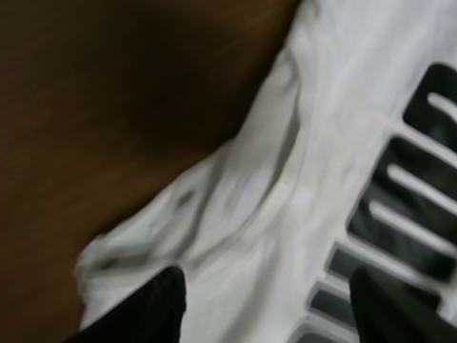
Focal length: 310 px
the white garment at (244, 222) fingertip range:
10.7 centimetres.
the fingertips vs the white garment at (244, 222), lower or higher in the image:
Lower.
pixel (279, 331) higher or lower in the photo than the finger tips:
Lower.
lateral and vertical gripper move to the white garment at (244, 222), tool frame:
1.5 centimetres to the left, then 4.6 centimetres down.
